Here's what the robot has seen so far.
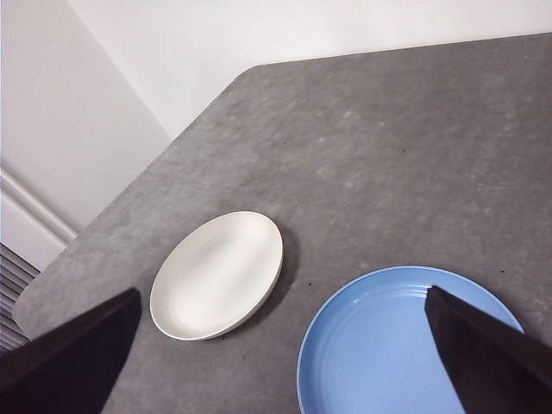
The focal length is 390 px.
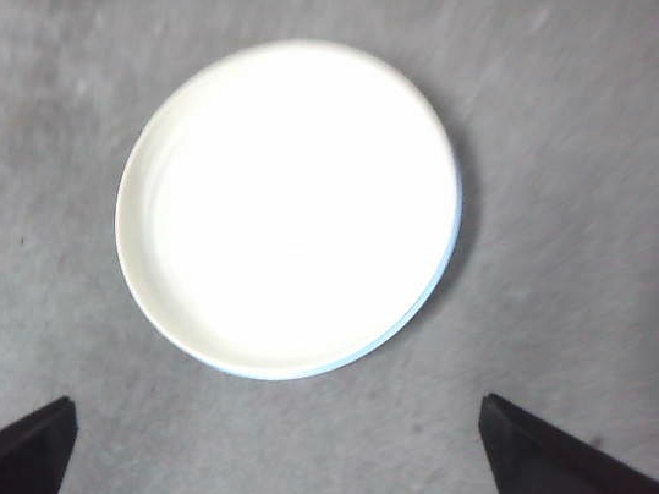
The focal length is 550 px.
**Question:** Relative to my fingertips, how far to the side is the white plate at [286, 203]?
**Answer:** Right: 5 millimetres

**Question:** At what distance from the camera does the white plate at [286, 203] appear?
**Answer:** 348 millimetres

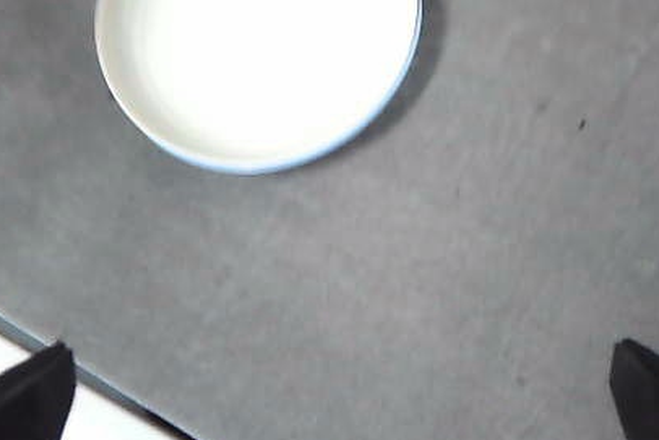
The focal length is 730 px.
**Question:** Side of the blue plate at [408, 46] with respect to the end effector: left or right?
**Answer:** Right

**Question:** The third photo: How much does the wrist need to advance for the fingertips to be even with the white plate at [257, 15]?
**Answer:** 382 millimetres

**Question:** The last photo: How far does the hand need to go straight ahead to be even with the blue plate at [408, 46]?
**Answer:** 328 millimetres

